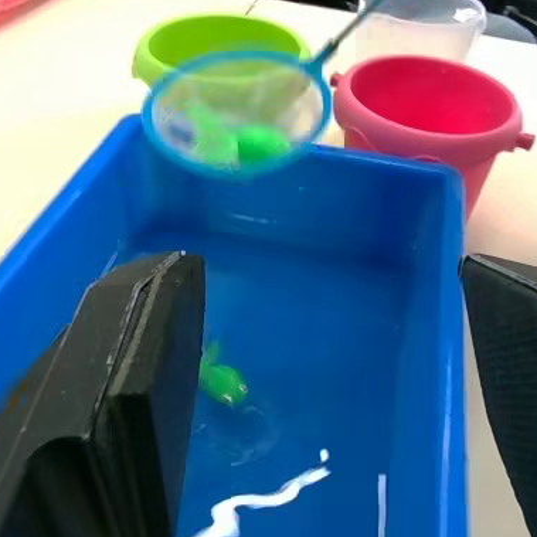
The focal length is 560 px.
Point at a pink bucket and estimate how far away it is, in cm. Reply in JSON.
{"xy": [432, 109], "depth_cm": 38.7}
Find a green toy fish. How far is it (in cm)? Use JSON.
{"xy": [221, 381], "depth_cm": 24.7}
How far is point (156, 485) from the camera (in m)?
0.063
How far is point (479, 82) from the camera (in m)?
0.364
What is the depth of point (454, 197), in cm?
27.3
